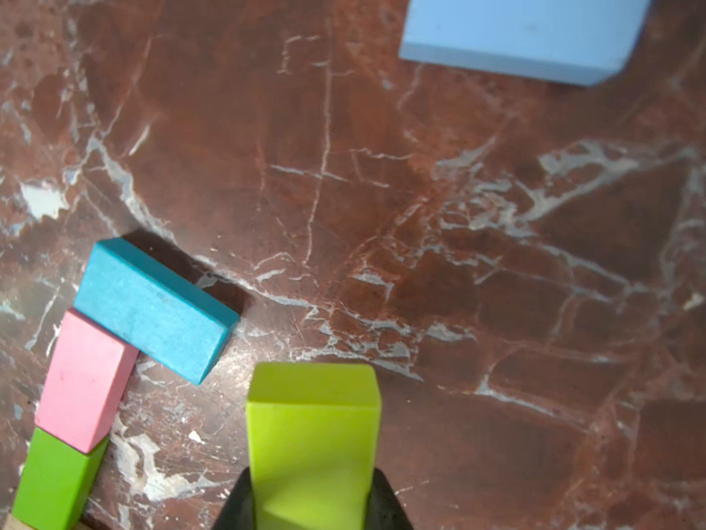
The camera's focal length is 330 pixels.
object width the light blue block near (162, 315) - 3 cm
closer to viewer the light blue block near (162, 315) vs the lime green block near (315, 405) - the lime green block
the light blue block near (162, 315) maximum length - 6 cm
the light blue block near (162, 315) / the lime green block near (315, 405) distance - 8 cm
